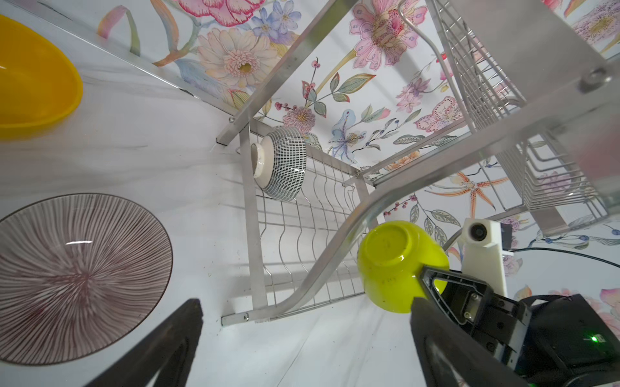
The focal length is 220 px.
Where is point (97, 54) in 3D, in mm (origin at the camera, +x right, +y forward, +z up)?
(-282, 291, 167)

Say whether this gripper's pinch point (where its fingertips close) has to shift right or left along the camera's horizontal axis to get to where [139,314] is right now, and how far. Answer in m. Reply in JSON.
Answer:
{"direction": "left", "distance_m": 0.138}

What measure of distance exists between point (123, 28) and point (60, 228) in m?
0.301

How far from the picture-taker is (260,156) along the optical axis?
1.003ft

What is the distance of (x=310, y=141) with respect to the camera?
625mm

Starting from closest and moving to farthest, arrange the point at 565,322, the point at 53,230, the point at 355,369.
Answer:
the point at 53,230
the point at 565,322
the point at 355,369

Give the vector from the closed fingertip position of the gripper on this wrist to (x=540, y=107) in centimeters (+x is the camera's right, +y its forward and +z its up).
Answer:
(11.3, 1.0, 8.7)

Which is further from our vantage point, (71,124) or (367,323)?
(367,323)

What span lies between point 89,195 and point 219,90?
31.7cm

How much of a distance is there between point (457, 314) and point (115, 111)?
47.0cm

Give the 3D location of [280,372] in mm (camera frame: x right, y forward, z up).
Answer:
(-37, 299, -237)

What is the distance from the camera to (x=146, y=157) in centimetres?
28.5

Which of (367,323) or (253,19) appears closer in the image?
(253,19)

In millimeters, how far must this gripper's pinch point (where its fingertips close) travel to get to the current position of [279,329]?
273

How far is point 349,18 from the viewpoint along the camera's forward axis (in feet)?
1.236

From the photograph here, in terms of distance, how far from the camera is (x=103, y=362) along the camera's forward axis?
0.629 feet

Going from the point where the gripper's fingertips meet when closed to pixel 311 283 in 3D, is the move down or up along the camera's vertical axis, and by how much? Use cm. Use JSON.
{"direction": "down", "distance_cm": 2.4}

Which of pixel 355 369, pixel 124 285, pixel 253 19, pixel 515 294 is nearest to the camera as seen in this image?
pixel 124 285

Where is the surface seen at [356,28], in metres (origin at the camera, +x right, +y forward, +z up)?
(0.089, 0.392, 0.269)

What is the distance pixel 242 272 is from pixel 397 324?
46.1 cm

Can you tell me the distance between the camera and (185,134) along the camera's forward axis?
1.111ft

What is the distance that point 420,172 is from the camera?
140 mm

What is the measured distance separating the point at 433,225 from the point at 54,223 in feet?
2.771

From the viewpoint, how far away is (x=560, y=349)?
0.771 feet

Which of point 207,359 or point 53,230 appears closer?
point 53,230

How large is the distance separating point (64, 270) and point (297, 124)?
470 millimetres

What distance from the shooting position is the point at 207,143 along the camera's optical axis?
1.186 feet
